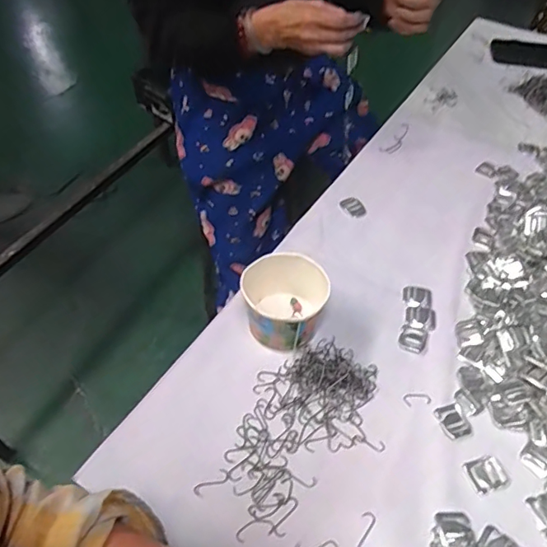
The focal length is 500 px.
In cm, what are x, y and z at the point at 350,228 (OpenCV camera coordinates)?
(10.8, -6.2, 69.2)

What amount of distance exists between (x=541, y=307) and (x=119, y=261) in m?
1.379

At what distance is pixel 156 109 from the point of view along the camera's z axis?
1.671 m

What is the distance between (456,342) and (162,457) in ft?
1.142

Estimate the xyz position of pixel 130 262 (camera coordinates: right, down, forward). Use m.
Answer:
(-0.480, -0.036, 1.684)

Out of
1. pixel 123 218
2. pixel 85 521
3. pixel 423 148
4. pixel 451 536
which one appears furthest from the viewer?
pixel 123 218

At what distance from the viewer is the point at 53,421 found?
134.3 cm

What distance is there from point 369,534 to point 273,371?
0.615 feet

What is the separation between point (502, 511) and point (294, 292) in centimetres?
31.3

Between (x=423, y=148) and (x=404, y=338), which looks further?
(x=423, y=148)

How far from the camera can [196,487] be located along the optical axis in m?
0.457

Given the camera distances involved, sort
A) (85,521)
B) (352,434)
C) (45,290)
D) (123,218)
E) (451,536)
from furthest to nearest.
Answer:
1. (123,218)
2. (45,290)
3. (352,434)
4. (451,536)
5. (85,521)

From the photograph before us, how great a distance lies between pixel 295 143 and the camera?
1.002 meters

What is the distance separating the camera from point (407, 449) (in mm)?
484

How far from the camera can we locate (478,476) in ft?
1.541

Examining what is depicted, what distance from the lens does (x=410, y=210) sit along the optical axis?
71.8cm

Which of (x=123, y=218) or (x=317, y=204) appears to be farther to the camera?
(x=123, y=218)

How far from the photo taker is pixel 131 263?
1682 mm

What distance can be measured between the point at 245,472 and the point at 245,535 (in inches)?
2.24

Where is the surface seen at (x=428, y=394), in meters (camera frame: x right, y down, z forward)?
(0.168, 0.131, 0.526)

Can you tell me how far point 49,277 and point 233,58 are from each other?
3.328 feet

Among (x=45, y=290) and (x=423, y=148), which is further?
(x=45, y=290)

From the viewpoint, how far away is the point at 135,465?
1.534 feet
